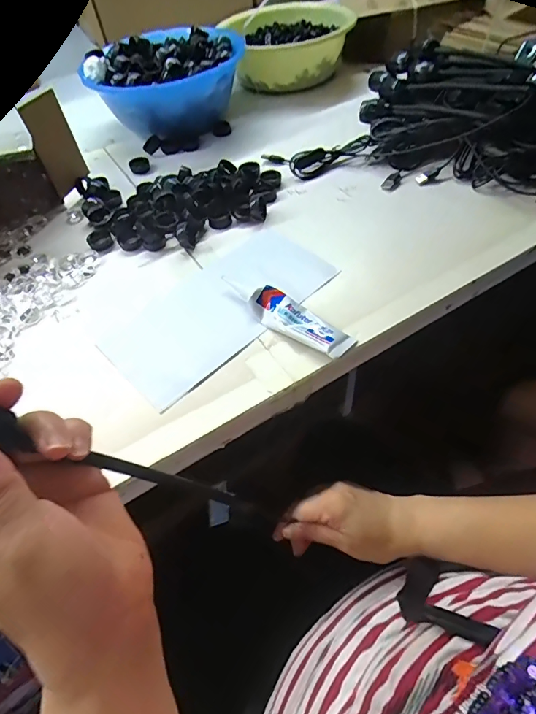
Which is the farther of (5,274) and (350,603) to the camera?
(5,274)

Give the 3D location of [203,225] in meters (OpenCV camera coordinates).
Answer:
(-0.078, -0.159, 0.522)

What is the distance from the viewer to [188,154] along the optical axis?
64.3cm

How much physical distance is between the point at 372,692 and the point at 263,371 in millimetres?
240

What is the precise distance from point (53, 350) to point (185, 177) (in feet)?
0.911

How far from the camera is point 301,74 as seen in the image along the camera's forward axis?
2.320 feet

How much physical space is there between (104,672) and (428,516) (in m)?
0.296

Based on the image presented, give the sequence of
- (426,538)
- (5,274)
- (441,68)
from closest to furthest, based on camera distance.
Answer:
(426,538), (5,274), (441,68)

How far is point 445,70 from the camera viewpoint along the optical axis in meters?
0.605

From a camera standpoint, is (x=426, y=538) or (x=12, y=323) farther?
(x=12, y=323)

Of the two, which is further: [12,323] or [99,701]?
[12,323]

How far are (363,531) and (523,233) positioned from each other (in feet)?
1.219

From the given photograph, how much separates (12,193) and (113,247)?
0.614 ft

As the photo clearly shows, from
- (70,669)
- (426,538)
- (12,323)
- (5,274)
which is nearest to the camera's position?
(70,669)

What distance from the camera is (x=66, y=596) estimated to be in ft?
0.546

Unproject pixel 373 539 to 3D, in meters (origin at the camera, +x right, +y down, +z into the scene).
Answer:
(0.090, 0.156, 0.369)

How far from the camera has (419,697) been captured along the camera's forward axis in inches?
9.94

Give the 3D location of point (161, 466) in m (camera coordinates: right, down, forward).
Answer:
(-0.088, 0.090, 0.353)

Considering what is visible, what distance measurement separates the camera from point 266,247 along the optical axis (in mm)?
500

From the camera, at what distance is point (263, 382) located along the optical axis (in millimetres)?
383

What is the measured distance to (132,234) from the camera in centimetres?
51.9

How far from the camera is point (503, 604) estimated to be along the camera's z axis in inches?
11.33

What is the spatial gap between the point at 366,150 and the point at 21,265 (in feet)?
1.506
